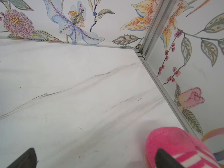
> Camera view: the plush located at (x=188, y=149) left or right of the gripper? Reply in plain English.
Relative to the end effector, the plush located at (x=188, y=149) falls on the right.
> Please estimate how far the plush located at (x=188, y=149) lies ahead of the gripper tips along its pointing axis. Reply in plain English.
Projected onto the approach axis, the distance from the fingertips to the plush located at (x=188, y=149) comes to 3.9 cm.
